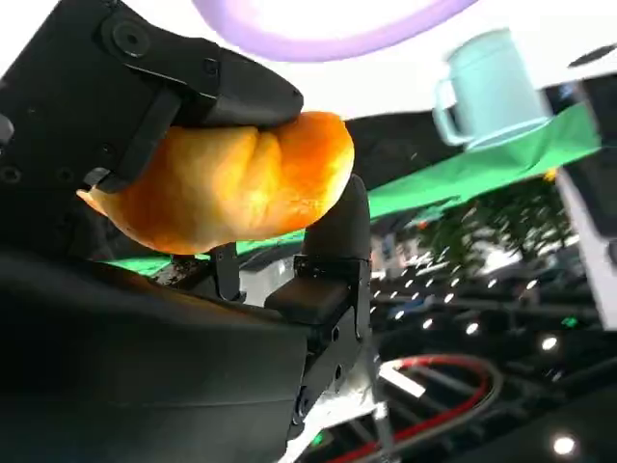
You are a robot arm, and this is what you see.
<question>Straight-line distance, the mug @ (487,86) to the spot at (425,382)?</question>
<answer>~464.2 cm.</answer>
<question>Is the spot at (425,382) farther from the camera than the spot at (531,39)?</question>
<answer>Yes.</answer>
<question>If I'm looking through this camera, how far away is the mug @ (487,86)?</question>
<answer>~35.9 cm.</answer>
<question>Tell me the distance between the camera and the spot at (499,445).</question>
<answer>~323.0 cm.</answer>
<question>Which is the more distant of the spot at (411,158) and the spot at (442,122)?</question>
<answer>The spot at (411,158).</answer>
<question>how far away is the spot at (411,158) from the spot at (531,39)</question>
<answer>~45.1 cm.</answer>
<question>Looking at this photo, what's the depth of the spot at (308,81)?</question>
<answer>~35.6 cm.</answer>
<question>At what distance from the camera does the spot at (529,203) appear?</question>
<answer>~343.1 cm.</answer>
